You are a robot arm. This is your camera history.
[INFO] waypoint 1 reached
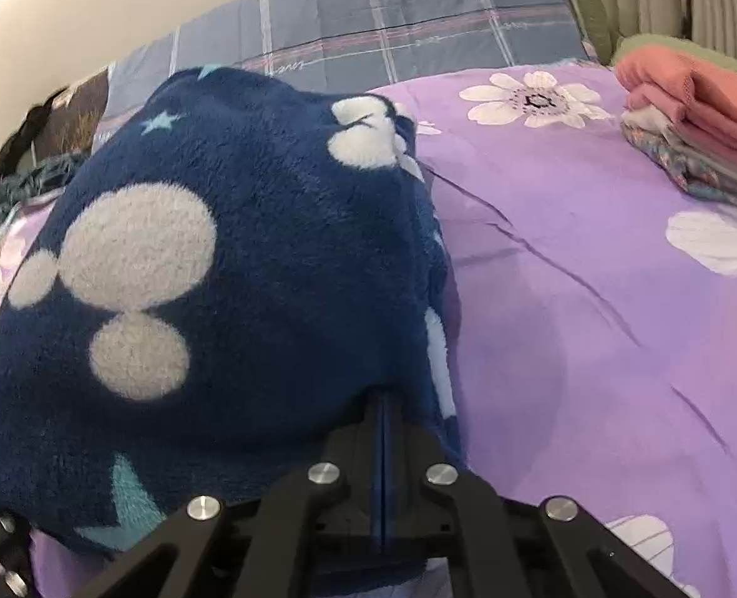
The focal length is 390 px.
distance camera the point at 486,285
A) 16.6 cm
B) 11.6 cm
A
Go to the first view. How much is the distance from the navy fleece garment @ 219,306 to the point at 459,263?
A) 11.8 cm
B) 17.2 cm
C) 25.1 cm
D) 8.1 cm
A
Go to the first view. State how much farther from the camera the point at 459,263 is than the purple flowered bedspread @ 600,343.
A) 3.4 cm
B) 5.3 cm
B
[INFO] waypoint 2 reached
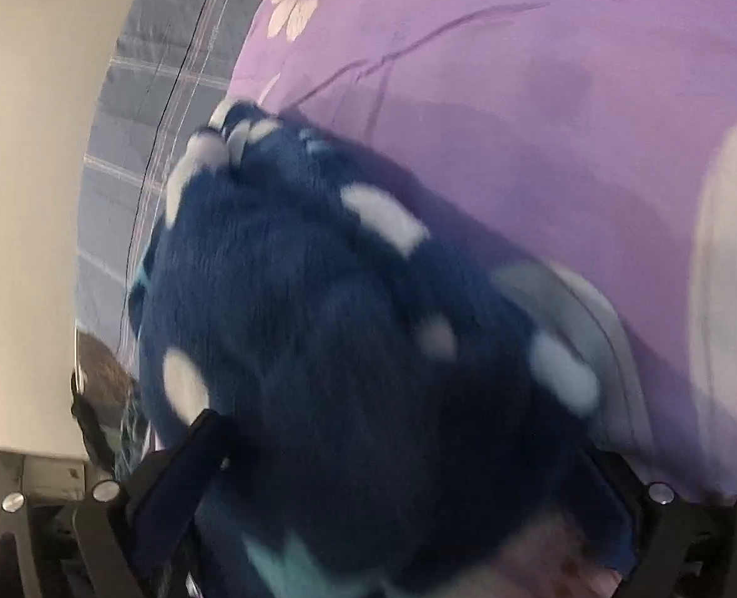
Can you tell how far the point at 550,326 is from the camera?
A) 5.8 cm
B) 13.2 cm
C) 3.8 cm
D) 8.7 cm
D
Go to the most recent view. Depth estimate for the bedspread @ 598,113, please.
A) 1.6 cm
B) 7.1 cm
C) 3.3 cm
B
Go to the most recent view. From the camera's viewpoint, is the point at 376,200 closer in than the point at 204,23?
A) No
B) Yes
B
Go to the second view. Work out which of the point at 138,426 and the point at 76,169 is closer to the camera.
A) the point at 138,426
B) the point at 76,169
B
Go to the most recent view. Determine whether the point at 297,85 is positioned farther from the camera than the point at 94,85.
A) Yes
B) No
B
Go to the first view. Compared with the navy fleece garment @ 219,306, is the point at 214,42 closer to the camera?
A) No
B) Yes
A
